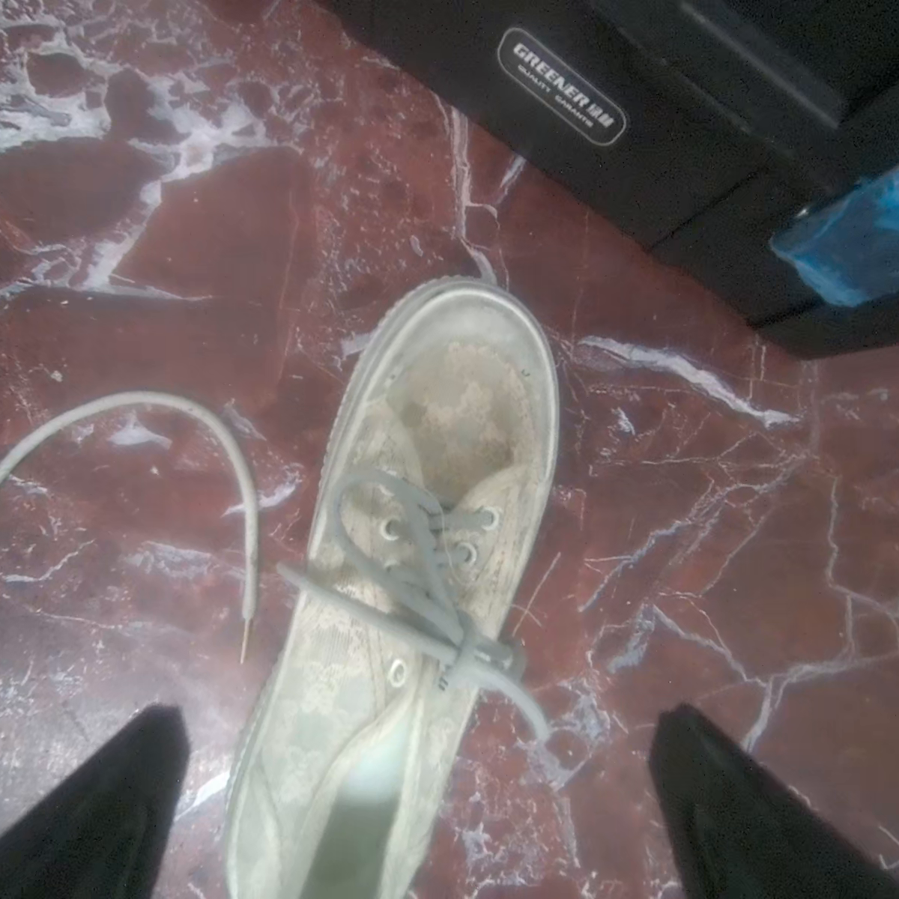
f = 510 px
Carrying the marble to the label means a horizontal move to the right in the frame.
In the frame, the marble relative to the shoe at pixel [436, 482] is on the left.
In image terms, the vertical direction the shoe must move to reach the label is up.
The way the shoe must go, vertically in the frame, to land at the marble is up.
